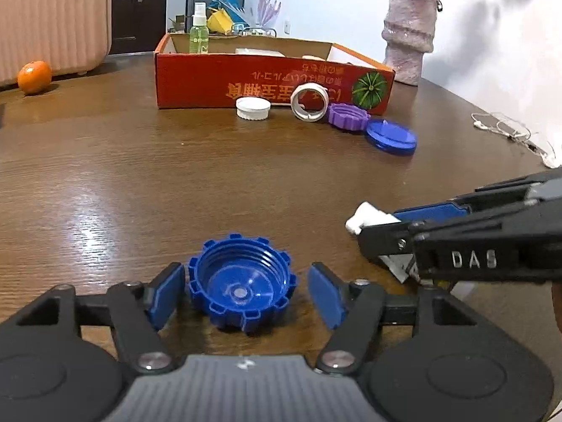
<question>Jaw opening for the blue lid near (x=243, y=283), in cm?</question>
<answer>5.0 centimeters</answer>
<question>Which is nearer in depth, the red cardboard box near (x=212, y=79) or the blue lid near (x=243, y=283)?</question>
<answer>the blue lid</answer>
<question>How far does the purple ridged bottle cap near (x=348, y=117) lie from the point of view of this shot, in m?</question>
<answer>0.343 meters</answer>
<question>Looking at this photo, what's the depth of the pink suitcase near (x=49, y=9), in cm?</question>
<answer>40.3 centimeters</answer>
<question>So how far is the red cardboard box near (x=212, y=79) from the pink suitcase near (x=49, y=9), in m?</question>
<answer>0.364 meters</answer>
